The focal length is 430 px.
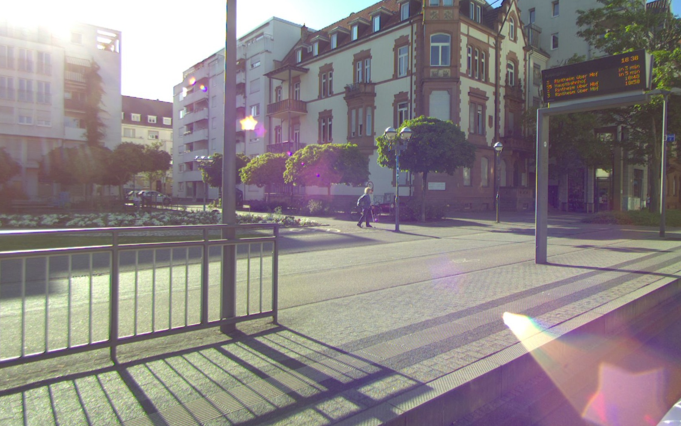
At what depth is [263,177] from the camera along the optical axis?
32.3 m

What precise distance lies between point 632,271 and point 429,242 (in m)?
6.10

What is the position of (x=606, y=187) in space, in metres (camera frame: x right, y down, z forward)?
(26.43, -2.50, 41.74)

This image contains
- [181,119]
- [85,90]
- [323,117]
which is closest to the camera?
[323,117]

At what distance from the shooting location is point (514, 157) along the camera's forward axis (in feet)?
112

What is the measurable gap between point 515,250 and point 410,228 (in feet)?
24.0

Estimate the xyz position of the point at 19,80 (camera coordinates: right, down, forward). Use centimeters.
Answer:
(-3272, -1303, 4339)

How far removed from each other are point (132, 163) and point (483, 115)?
83.1 feet

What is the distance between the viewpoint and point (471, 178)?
102 feet

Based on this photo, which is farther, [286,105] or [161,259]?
[286,105]

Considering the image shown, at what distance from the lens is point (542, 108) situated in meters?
7.79

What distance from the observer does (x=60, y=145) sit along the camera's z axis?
1535 inches

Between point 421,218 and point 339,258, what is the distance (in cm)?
1356

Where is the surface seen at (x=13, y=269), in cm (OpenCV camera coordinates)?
(-611, 101, 810)

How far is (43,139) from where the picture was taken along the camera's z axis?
43.2 meters

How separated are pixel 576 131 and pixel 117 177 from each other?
33.4 metres

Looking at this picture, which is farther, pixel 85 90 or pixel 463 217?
pixel 85 90

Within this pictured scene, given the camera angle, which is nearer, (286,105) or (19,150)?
(286,105)

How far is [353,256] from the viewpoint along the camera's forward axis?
30.8 ft

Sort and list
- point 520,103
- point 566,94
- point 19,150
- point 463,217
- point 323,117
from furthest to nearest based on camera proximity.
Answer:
1. point 19,150
2. point 323,117
3. point 520,103
4. point 463,217
5. point 566,94

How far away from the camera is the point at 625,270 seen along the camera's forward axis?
21.6ft

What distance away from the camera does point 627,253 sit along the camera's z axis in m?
8.68

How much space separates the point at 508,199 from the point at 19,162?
4544cm
